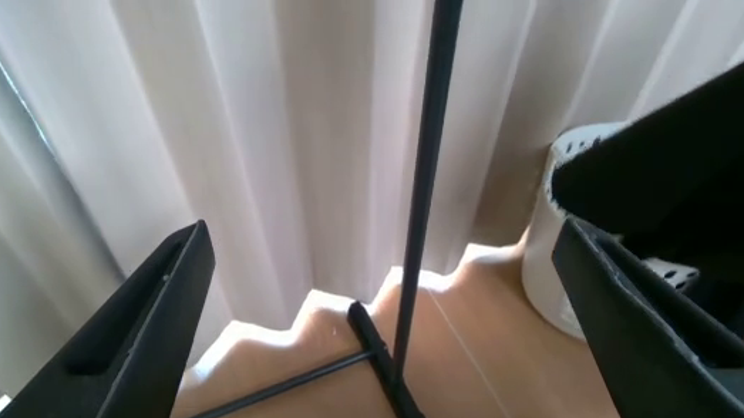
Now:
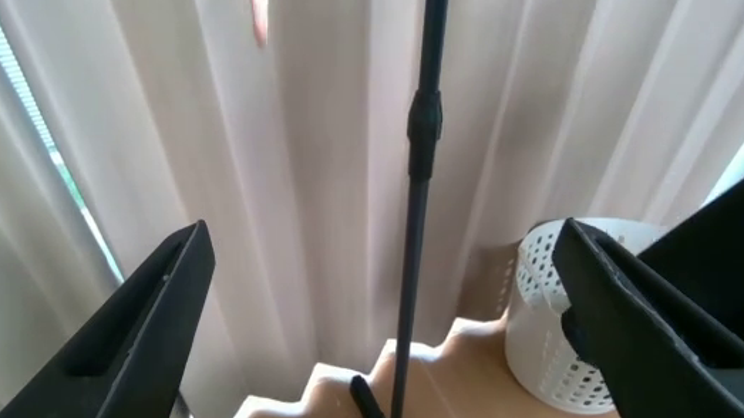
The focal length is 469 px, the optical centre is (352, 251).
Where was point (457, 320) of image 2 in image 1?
[470, 246]
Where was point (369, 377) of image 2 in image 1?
[370, 306]
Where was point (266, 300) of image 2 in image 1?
[247, 197]
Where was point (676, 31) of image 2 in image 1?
out of view
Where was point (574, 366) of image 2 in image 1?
hidden
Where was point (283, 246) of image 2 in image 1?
[268, 128]
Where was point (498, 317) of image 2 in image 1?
[516, 242]
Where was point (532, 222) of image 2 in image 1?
[563, 127]
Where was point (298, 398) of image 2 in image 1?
[288, 327]
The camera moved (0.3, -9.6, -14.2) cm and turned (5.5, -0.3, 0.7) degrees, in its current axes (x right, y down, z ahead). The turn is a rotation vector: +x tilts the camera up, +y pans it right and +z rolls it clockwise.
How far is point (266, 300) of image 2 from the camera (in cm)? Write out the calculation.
Same point in image 1: (247, 197)
Lens distortion: small
Without the rotation = (247, 197) rotated by (-5.5, 0.3, -0.7) degrees = (250, 244)
Disparity in y = 244 - 300 = -56 px
Pixels from centre = 244 - 251 = -7 px
Depth = (focal length × move down - pixels from centre × move ahead) / disparity = (469 × (-9.6) - (-7) × (-14.2)) / (-56) = (-4502.4 - 99.4) / (-56) = -4601.8 / (-56) = 82.2 cm
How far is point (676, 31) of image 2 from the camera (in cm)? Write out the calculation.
Same point in image 1: out of view, so can't triangulate
Estimated depth ≈ 80.4 cm
